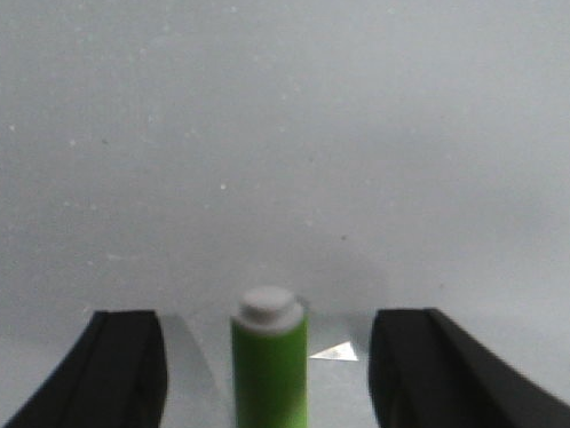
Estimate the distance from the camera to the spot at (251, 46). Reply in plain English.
Roughly 4.3 inches.
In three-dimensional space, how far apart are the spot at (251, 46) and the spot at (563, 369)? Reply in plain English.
Close to 3.9 inches.
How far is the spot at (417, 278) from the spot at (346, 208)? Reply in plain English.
0.9 inches or so.
